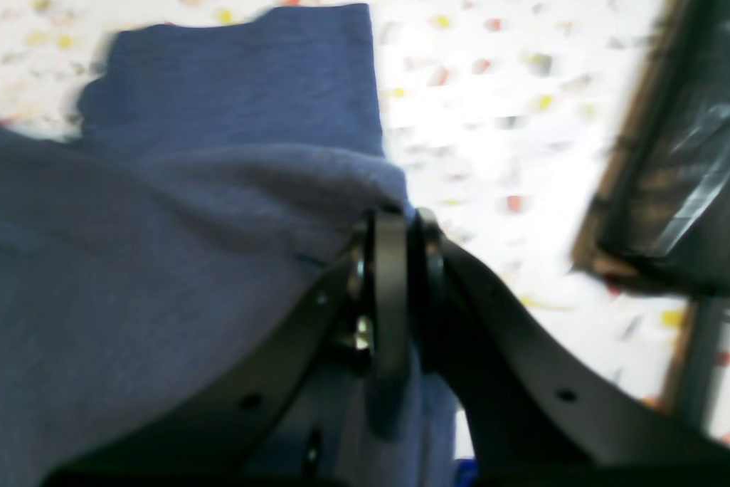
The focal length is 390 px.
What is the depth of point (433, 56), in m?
0.226
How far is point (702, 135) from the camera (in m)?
0.190
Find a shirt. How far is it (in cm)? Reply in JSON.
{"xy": [127, 258], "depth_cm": 18.6}
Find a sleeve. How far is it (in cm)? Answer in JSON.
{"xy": [247, 73], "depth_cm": 20.1}
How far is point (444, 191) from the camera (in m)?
0.218
